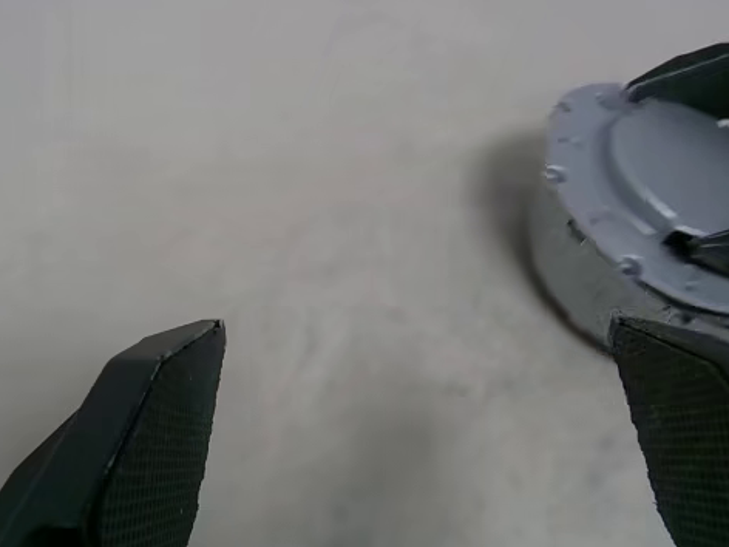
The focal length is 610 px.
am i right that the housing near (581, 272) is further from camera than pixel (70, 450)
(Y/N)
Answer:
Y
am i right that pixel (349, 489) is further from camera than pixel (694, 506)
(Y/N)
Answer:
Y
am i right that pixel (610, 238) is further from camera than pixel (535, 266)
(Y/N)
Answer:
N
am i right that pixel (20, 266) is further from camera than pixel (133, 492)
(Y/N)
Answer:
Y
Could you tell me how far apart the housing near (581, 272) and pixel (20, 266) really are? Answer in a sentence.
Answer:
The segment joining the housing near (581, 272) and pixel (20, 266) has a length of 15.1 cm.
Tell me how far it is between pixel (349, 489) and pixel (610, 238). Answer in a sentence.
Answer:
In the real scene, pixel (349, 489) and pixel (610, 238) are separated by 9.3 cm, point to point.
